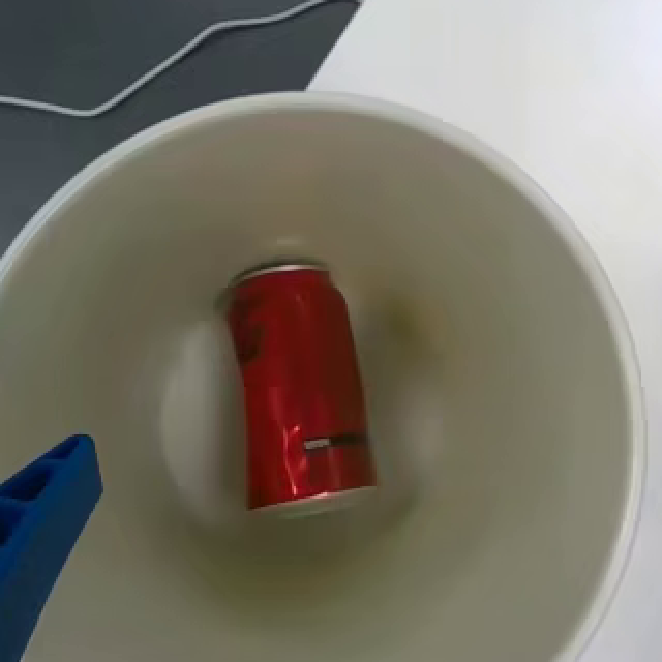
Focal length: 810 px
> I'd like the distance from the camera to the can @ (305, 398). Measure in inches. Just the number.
16.0
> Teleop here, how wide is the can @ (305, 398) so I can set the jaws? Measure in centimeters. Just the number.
6.1
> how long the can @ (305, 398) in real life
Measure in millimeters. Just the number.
125
